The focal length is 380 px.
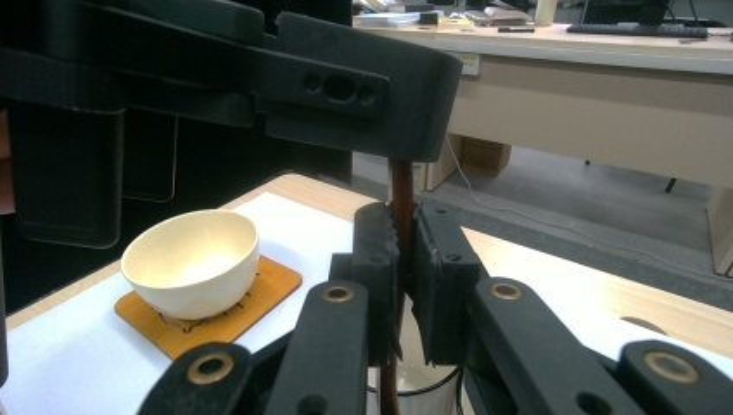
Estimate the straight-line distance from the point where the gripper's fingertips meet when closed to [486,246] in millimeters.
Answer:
395

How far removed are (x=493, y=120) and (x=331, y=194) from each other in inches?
47.29

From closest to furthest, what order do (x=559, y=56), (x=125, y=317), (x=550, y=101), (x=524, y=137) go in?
(x=125, y=317) → (x=559, y=56) → (x=550, y=101) → (x=524, y=137)

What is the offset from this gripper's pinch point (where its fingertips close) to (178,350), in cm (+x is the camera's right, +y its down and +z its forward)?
(-17.3, 11.8, 21.4)

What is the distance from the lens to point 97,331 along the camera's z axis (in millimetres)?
351

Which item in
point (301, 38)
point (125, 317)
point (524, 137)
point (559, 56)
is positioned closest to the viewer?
point (301, 38)

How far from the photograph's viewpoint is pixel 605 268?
140.9cm

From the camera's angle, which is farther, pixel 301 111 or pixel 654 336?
pixel 654 336

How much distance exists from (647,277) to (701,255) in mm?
323

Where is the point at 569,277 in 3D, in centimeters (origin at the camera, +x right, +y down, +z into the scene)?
(23.1, 7.9, 42.5)

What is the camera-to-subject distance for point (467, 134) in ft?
5.57

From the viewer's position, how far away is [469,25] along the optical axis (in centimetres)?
167.1

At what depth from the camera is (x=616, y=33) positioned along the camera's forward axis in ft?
4.58

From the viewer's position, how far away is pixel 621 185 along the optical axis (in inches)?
77.45

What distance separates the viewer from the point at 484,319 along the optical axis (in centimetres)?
7.4

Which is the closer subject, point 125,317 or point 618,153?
point 125,317

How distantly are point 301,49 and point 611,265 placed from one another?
1.68 meters

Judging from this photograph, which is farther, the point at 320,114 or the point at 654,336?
the point at 654,336

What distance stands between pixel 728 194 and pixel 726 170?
39.1 cm

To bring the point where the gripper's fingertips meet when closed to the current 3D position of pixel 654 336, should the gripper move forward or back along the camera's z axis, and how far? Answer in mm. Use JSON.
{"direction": "forward", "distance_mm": 218}

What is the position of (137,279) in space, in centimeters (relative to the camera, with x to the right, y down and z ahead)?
(-20.5, 6.4, 33.4)

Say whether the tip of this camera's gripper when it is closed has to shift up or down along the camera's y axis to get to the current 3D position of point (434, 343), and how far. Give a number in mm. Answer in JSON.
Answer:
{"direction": "down", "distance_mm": 26}

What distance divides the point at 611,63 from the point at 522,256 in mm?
1136

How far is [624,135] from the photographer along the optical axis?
1346 millimetres

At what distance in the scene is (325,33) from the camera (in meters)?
0.06

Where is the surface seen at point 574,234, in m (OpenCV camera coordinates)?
(0.892, 0.112, 1.602)

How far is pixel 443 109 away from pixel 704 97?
1553 mm
